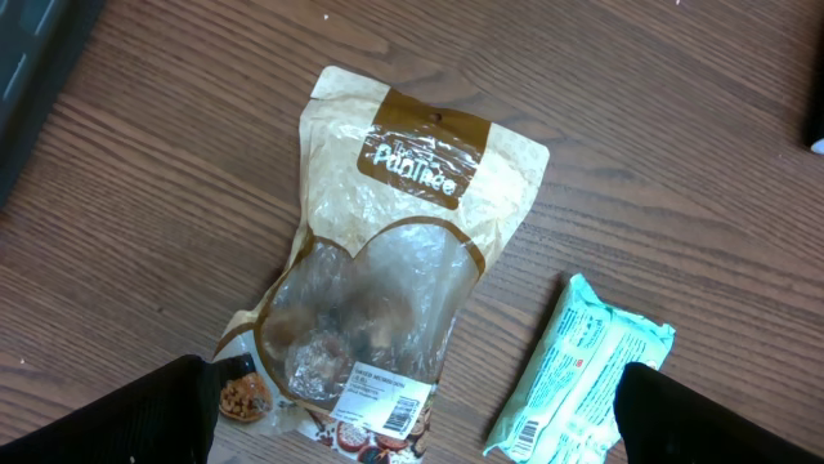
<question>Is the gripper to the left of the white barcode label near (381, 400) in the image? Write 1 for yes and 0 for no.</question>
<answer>0</answer>
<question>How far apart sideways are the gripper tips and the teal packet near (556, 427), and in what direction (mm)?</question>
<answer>91 mm to the right, roughly.</answer>
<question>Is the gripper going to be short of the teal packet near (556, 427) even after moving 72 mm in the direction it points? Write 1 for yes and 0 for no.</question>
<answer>1</answer>
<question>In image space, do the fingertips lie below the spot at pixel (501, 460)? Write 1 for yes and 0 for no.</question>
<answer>0.</answer>
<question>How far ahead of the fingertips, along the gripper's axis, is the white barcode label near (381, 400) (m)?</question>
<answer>It's 0.100 m.</answer>
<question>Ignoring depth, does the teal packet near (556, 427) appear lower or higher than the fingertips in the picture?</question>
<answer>In the picture, the teal packet near (556, 427) appears lower than the fingertips.</answer>
